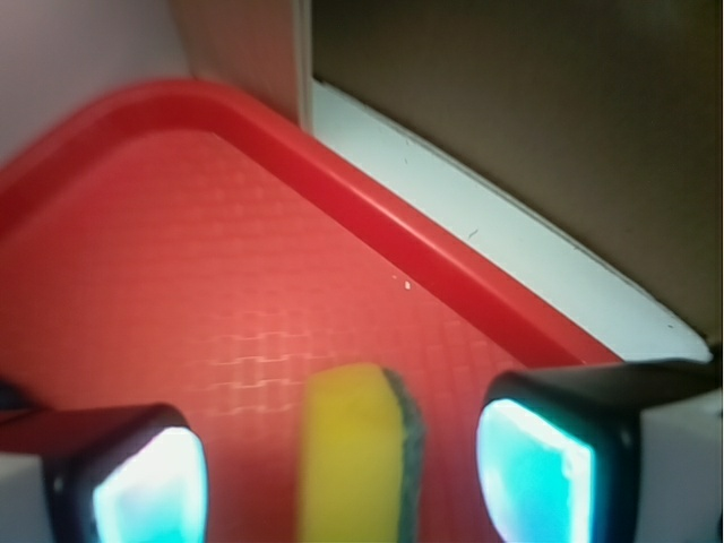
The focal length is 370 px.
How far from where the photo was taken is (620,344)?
0.470ft
